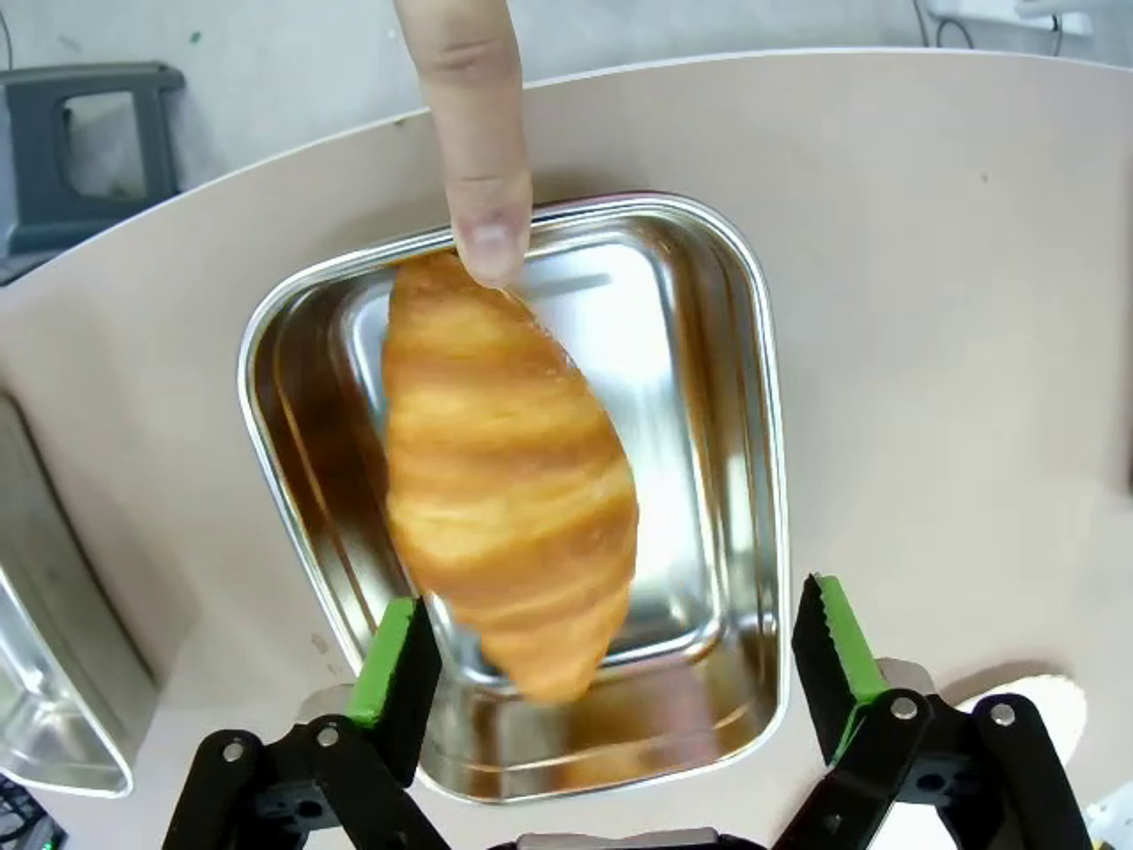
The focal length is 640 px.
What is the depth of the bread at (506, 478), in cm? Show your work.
Real size ≈ 6.3 cm
Edges: (389, 481), (631, 475)
Size in pixels = √((631 - 389)² + (481 - 475)²) = 242 px
Depth = focal length × real size / size in pixels = 640 × 6.3 / 242 = 16.7 cm
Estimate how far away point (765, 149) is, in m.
0.179
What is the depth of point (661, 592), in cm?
23.1
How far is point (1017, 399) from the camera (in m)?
0.216
